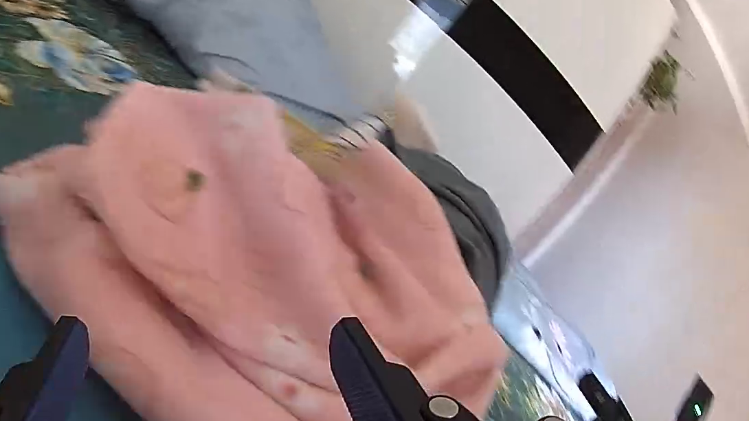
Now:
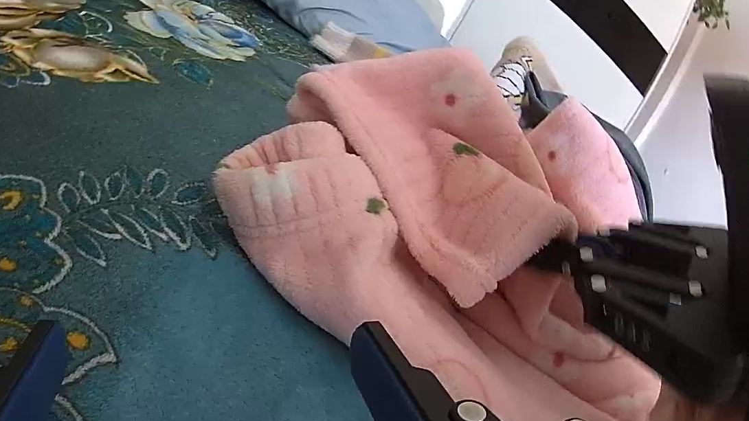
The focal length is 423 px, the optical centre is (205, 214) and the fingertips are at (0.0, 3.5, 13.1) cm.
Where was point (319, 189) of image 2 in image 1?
[51, 196]
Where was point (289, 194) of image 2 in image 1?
[30, 198]
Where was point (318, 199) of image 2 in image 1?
[49, 204]
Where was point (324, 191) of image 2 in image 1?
[55, 199]
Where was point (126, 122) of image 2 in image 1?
out of view
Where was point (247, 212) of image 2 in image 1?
[1, 209]
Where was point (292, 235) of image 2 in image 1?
[25, 230]
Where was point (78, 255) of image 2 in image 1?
out of view
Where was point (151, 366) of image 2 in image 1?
out of view
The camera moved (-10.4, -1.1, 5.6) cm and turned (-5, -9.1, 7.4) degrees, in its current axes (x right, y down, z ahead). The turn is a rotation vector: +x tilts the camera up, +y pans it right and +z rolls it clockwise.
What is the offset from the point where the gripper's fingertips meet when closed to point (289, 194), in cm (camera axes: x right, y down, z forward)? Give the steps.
In image 1: (30, 198)
Lens distortion: too large to triangulate
Depth ≈ 18.3 cm
Right of the camera = (x − centre x) × depth / focal length = (289 − 205) × 18.3 / 423 = 3.6 cm
Down from the camera = (y − centre y) × depth / focal length = (194 − 214) × 18.3 / 423 = -0.9 cm
Offset = (right, down, depth) − fingertips = (3.6, -0.9, 18.3) − (0.0, 3.5, 13.1) = (3.6, -4.4, 5.2) cm
Between the fingers? no
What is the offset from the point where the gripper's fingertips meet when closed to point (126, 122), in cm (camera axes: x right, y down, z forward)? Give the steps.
In image 1: out of view, so can't triangulate
Depth ≈ 26.3 cm
Right of the camera ≈ -5.1 cm
Down from the camera ≈ -5.9 cm
Offset = (right, down, depth) − fingertips = (-5.1, -5.9, 26.3) − (0.0, 3.5, 13.1) = (-5.1, -9.4, 13.2) cm
Between the fingers? no
